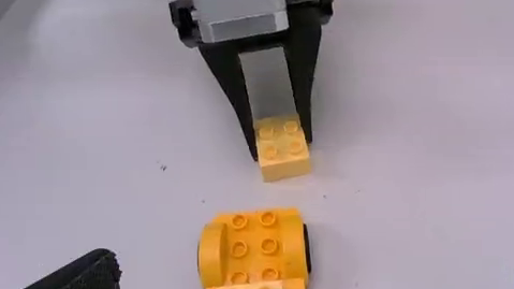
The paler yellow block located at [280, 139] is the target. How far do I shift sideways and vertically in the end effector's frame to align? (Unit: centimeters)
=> 2.7 cm left, 6.2 cm down
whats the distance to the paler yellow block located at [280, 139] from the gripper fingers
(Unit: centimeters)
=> approx. 18.7 cm
